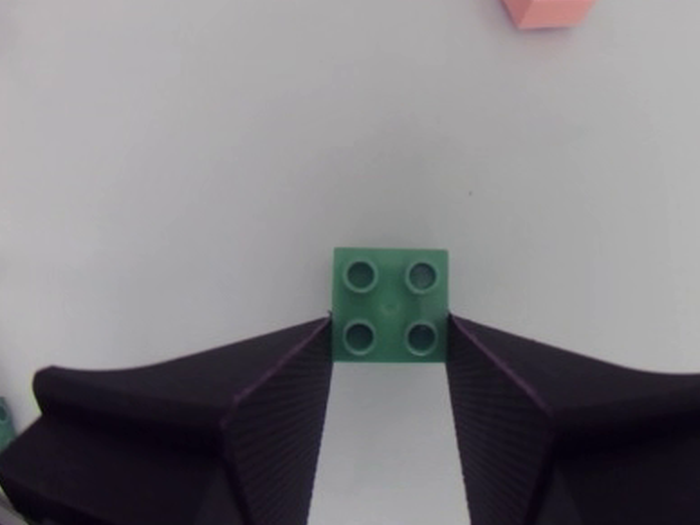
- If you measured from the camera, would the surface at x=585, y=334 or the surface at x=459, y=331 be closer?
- The surface at x=459, y=331.
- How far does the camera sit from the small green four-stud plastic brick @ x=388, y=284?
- The depth is 10.8 centimeters.
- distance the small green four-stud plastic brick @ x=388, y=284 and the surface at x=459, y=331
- My estimate is 2.4 centimeters.
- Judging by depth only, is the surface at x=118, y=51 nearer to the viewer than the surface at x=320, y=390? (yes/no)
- no
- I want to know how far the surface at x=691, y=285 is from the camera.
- Around 12.2 centimeters.
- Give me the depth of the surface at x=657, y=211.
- It's about 12.6 centimeters away.
